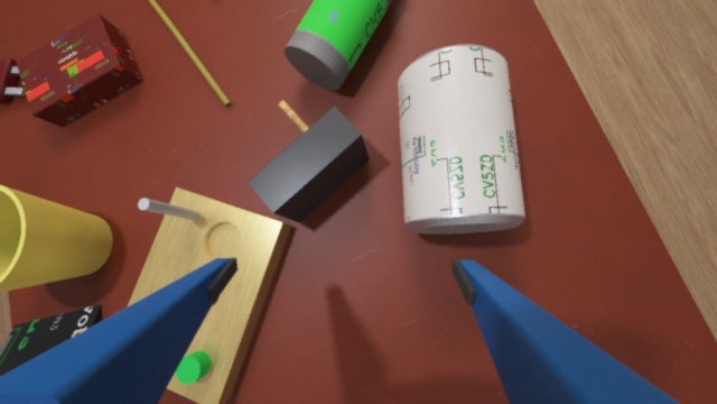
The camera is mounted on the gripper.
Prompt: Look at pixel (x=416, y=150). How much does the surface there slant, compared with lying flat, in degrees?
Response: ~51°

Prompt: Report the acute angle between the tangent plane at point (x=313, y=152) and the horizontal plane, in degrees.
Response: ~0°

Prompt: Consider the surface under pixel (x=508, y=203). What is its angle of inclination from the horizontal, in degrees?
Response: ~33°

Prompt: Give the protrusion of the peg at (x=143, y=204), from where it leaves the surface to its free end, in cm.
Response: ~5.2cm

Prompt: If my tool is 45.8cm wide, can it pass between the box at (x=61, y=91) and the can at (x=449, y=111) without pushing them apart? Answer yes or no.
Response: no

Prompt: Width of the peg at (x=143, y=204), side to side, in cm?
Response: ~0.8cm

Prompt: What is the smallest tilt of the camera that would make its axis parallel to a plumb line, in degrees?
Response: ~13°

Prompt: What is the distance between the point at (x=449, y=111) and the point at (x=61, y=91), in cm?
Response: ~33.0cm

